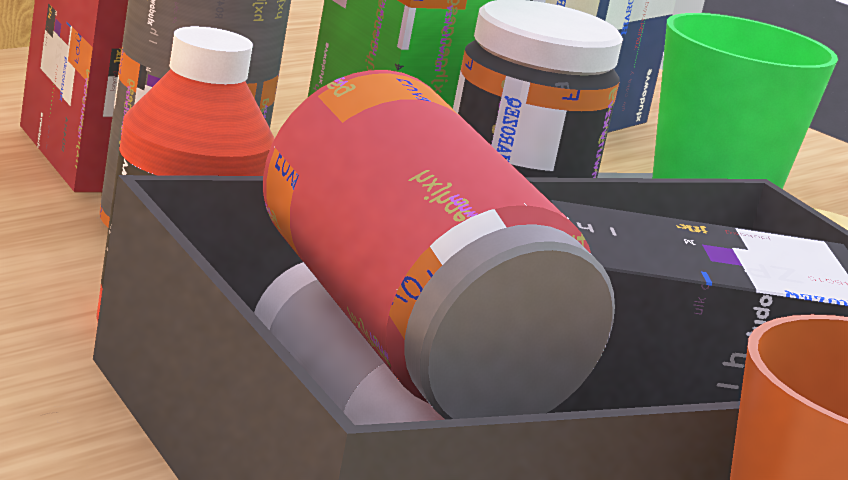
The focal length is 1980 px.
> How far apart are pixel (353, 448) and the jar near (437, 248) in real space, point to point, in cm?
7.5
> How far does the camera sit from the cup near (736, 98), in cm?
98.0
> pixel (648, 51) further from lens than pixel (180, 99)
yes
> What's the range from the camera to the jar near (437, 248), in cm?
60.8
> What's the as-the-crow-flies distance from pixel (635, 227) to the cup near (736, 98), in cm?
24.4
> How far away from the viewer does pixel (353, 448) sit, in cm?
56.6
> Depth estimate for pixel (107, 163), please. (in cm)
85.9
